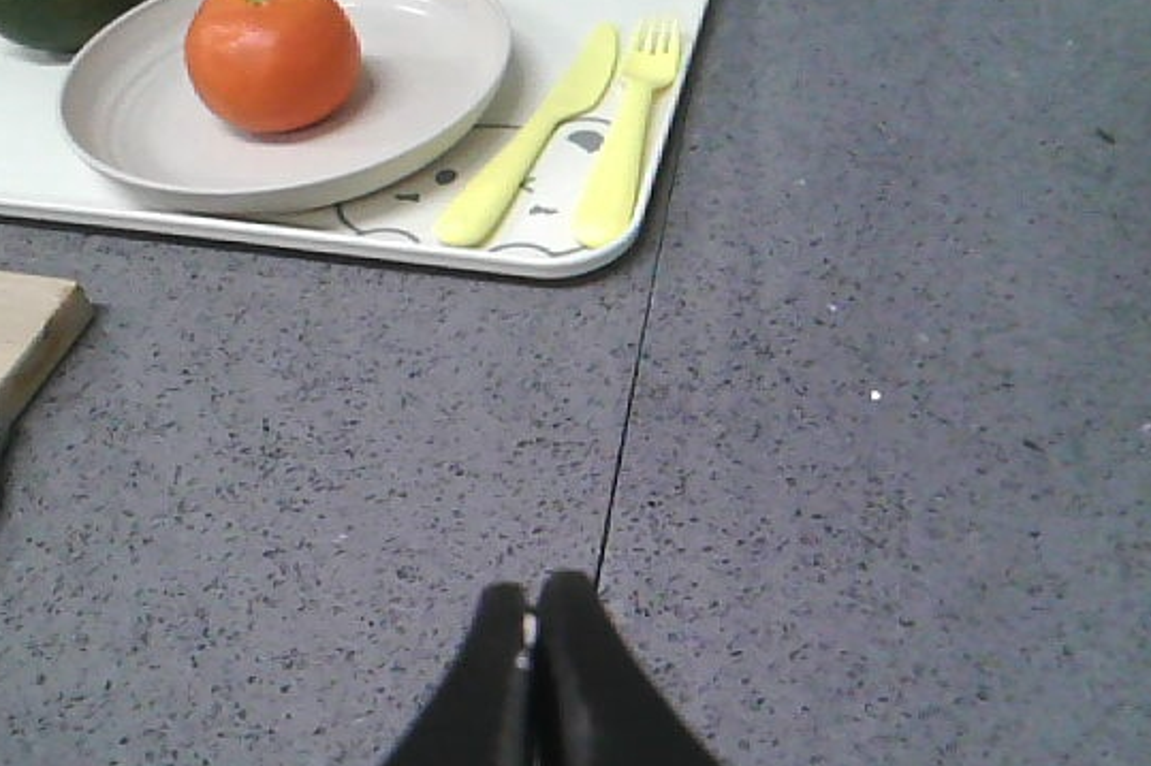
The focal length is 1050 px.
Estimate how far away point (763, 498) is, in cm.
32.0
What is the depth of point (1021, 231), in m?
0.394
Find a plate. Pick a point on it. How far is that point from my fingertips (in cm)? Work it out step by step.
Where the fingertips would meet: at (556, 658), depth ≈ 11.7 cm
Plate: at (434, 30), depth ≈ 52.6 cm
Forward = object depth - fingertip depth = 52.6 - 11.7 = 40.9 cm
Right of the fingertips ≈ -5.0 cm
Down from the fingertips ≈ -20.1 cm
Total distance = sqrt(forward^2 + right^2 + down^2) = sqrt(40.9^2 + (-5.0)^2 + (-20.1)^2) = 45.8 cm
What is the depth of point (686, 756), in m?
0.078
